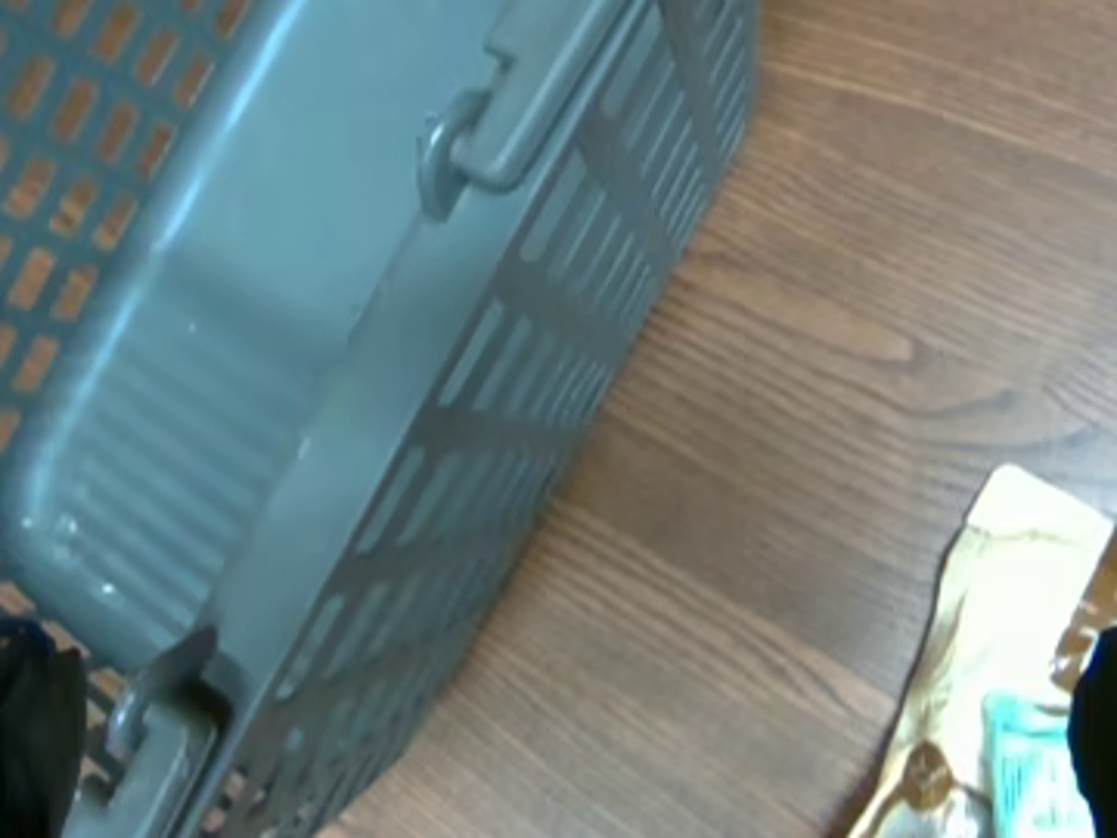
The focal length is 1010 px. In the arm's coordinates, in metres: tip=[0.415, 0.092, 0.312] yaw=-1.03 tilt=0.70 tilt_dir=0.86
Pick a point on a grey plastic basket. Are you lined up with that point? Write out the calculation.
Grey plastic basket: pixel (150, 103)
Spot straight below the gripper: (752, 568)
Offset right in the picture ≈ -0.248 m
Offset up in the picture ≈ 0.195 m
Picture right, in the arm's axes = (cos(yaw), sin(yaw)) = (cos(-1.03), sin(-1.03)) = (0.515, -0.857)
Picture up, in the arm's axes = (-sin(yaw), cos(yaw)) = (0.857, 0.515)
Move = offset right × picture right + offset up × picture up = -0.248 × (0.515, -0.857) + 0.195 × (0.857, 0.515) = (0.039, 0.313) m
New position = tip + move = (0.415, 0.092) + (0.039, 0.313) = (0.454, 0.405) m
Length of the move = √(0.039² + 0.313²) = 0.315 m
Lined up (within 0.02 m)? 0.315 ≥ 0.02, so no
